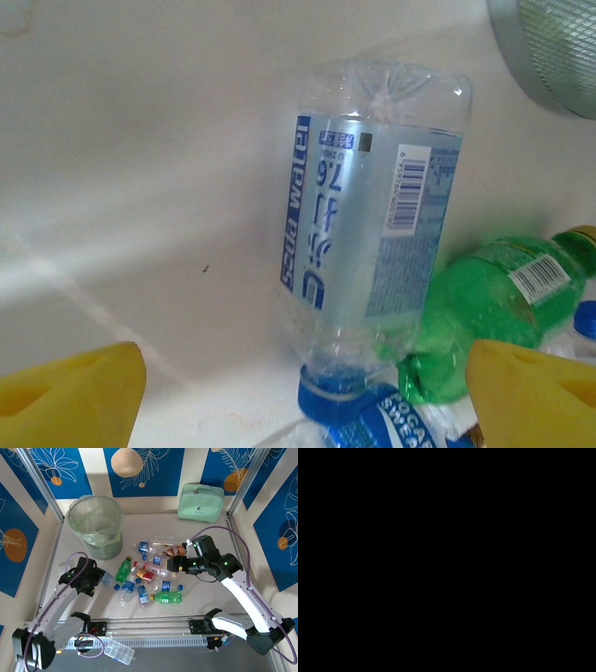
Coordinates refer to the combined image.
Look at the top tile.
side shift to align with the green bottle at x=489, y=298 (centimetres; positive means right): 9
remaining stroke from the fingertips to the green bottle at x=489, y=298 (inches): 3
